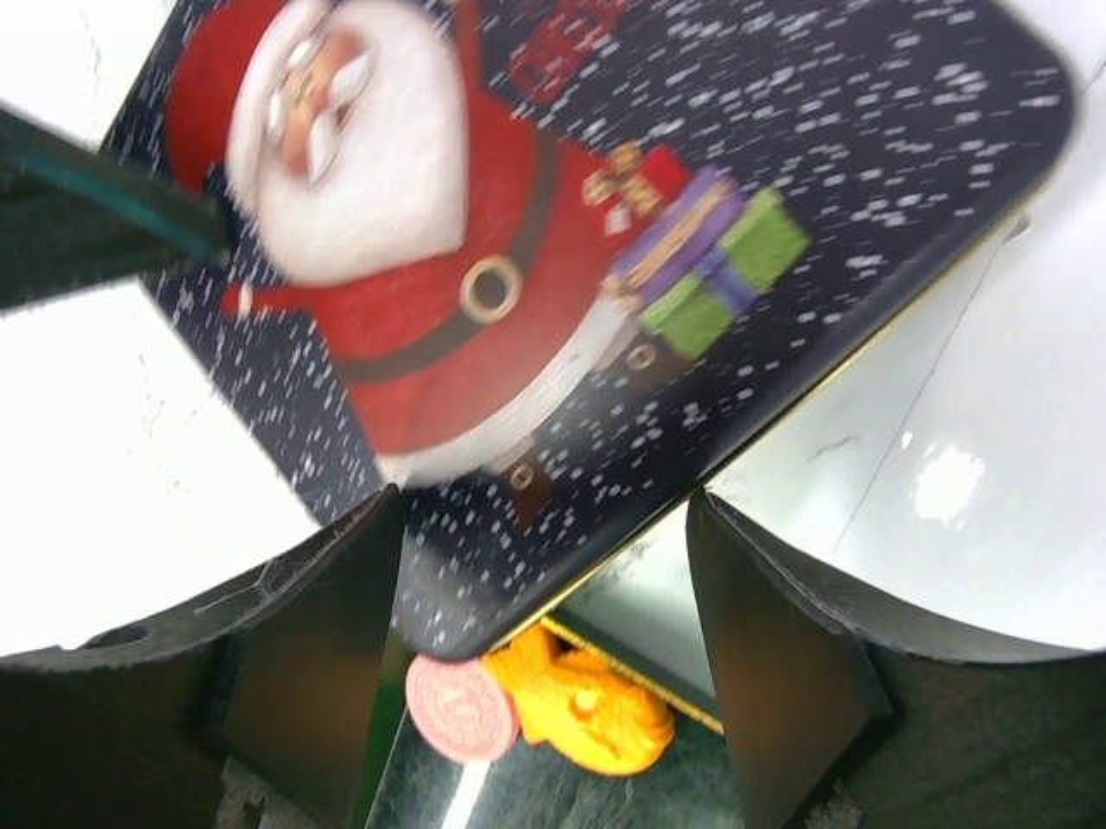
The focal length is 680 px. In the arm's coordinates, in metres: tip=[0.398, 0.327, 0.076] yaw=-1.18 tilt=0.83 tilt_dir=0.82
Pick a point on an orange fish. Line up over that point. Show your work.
Orange fish: at (612, 726)
Going straight down, the gripper lands at: (541, 510)
Offset right in the image ≈ 0.001 m
Offset up in the image ≈ -0.077 m
Image right, in the arm's axes = (cos(yaw), sin(yaw)) = (cos(-1.18), sin(-1.18)) = (0.381, -0.925)
Image up, in the arm's axes = (-sin(yaw), cos(yaw)) = (0.925, 0.381)
Move = offset right · image right + offset up · image up = 0.001 · (0.381, -0.925) + (-0.077) · (0.925, 0.381) = (-0.071, -0.030) m
Goal = tip + move = (0.398, 0.327) + (-0.071, -0.030) = (0.327, 0.297) m
Length of the move = √((-0.071)² + (-0.030)²) = 0.077 m
Already lined up (within 0.02 m)? 0.077 ≥ 0.02, so no
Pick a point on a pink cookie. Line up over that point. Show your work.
Pink cookie: at (458, 707)
Going straight down, the gripper lands at: (541, 510)
Offset right in the image ≈ -0.059 m
Offset up in the image ≈ -0.091 m
Image right, in the arm's axes = (cos(yaw), sin(yaw)) = (cos(-1.18), sin(-1.18)) = (0.381, -0.925)
Image up, in the arm's axes = (-sin(yaw), cos(yaw)) = (0.925, 0.381)
Move = offset right · image right + offset up · image up = -0.059 · (0.381, -0.925) + (-0.091) · (0.925, 0.381) = (-0.107, 0.020) m
Goal = tip + move = (0.398, 0.327) + (-0.107, 0.020) = (0.291, 0.347) m
Length of the move = √((-0.107)² + 0.020²) = 0.109 m
Already lined up (within 0.02 m)? 0.109 ≥ 0.02, so no
